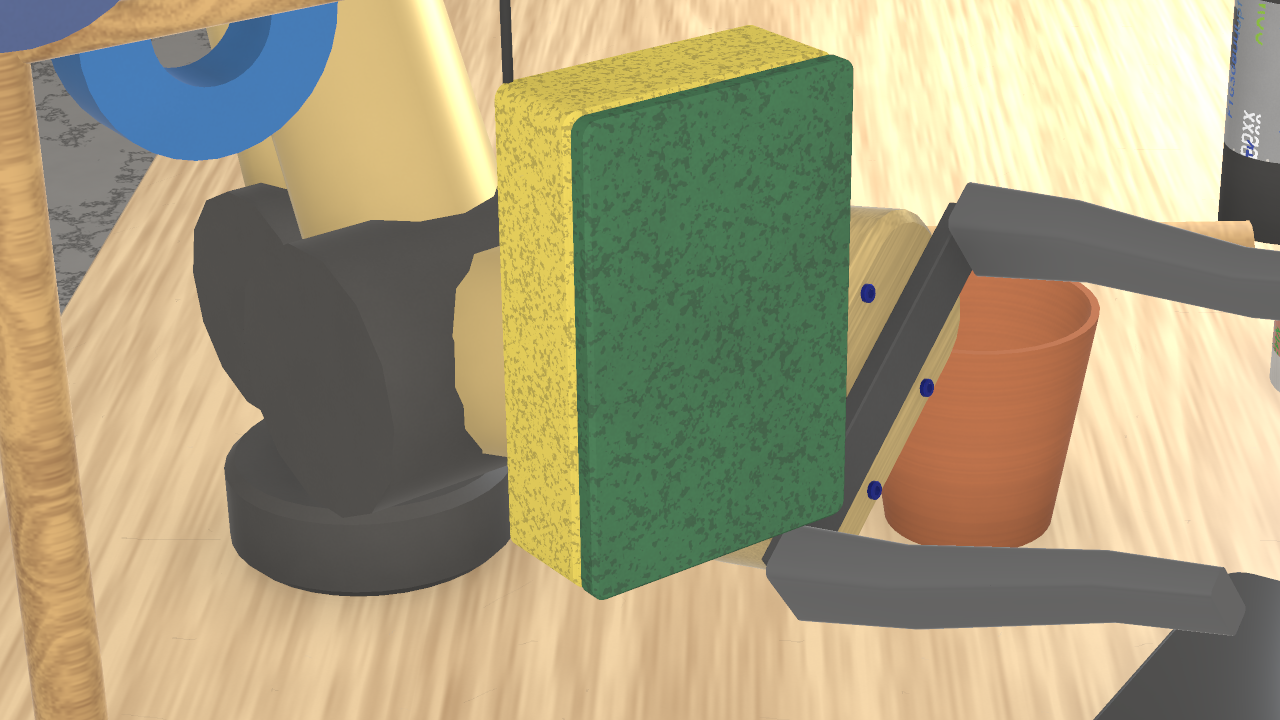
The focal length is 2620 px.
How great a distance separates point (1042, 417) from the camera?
0.928m

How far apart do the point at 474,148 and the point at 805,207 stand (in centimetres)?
24.3

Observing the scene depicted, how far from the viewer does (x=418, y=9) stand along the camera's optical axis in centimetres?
78.6

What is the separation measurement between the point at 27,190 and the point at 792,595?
215mm

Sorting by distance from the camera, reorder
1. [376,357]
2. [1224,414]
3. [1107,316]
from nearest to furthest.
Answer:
[376,357] < [1224,414] < [1107,316]

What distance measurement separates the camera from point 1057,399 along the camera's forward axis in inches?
36.57

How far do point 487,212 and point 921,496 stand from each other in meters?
0.258

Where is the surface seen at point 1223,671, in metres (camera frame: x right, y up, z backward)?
(0.192, -0.102, -0.861)

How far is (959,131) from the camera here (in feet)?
4.496

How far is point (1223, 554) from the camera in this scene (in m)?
0.950

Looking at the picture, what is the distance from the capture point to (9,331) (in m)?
0.544

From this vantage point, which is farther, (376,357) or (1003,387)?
(1003,387)

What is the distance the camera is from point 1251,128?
120.6cm

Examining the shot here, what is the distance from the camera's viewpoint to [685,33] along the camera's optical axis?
1.534m

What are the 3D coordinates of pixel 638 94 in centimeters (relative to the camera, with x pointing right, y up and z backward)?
(0.0, 5.3, -52.1)

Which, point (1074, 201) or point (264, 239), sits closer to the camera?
point (1074, 201)

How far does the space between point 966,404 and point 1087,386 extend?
178mm
